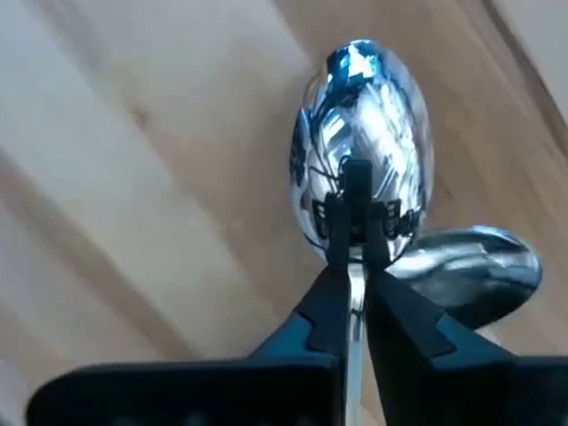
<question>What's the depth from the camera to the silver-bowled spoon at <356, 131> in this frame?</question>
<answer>around 8.4cm</answer>
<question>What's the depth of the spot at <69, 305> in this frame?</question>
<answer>around 14.0cm</answer>
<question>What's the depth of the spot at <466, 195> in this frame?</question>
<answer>around 9.8cm</answer>
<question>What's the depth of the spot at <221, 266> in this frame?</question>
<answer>around 12.2cm</answer>
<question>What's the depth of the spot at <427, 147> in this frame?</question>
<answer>around 8.9cm</answer>
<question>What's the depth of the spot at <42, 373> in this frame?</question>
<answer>around 15.5cm</answer>
